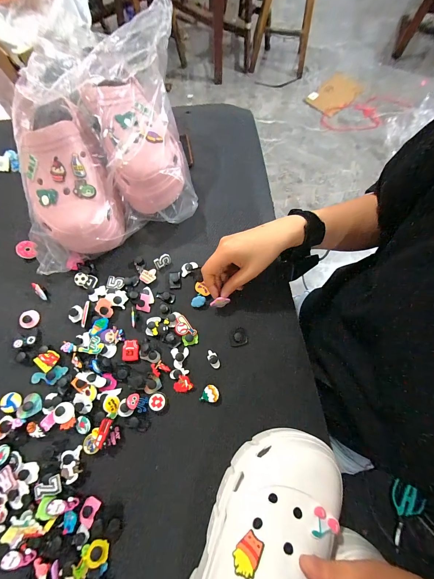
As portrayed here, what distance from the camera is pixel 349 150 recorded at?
1.59 metres

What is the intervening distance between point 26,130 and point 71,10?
56.52 inches

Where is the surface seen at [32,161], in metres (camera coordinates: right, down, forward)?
(-0.241, -0.165, 0.319)

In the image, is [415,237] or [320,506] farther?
[415,237]

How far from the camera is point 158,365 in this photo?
1.037ft

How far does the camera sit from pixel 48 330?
1.101 ft

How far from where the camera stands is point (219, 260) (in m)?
0.31

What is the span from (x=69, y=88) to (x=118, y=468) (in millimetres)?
484

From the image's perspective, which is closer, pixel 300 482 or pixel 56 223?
pixel 300 482

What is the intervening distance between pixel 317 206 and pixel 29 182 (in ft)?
4.68

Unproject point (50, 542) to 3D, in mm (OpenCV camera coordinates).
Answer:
(-188, 287, 248)

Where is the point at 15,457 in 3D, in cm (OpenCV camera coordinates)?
(-24.8, 20.8, 27.8)

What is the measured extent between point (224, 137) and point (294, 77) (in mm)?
1902

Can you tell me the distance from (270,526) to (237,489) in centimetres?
4.1

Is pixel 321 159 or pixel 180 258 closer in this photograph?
pixel 180 258

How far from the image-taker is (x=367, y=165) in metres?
1.62

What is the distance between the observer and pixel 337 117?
5.599ft

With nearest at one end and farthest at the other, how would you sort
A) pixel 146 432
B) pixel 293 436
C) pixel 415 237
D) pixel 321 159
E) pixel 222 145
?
pixel 293 436, pixel 146 432, pixel 415 237, pixel 222 145, pixel 321 159

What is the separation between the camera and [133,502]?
0.27 meters

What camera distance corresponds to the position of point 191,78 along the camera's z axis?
177.9 centimetres

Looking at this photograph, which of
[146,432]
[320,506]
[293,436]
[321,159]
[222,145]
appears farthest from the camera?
[321,159]

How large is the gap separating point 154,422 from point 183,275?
21.2 centimetres

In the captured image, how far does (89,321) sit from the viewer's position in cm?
33.9
